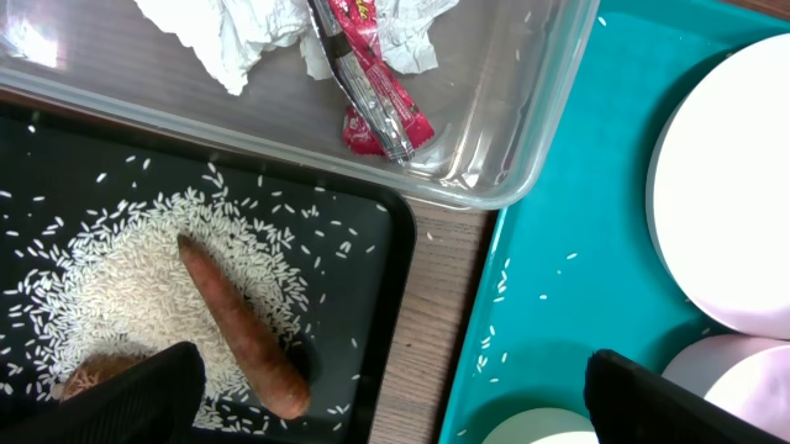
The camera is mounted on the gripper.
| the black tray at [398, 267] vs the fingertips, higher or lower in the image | Higher |
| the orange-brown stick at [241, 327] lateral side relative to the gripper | Left |
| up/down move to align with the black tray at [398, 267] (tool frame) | 64 millimeters down |
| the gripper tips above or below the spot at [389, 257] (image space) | Below |
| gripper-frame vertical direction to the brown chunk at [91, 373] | Down |
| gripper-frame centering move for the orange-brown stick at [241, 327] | 89 millimeters left / 83 millimeters down |
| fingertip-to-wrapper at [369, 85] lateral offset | 13 millimeters left |
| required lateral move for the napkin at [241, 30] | Left |
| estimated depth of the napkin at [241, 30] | 192 millimeters |
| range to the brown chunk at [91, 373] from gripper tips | 234 millimeters |
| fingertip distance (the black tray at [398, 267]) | 158 millimeters |
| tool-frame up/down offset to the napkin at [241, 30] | 71 millimeters up |
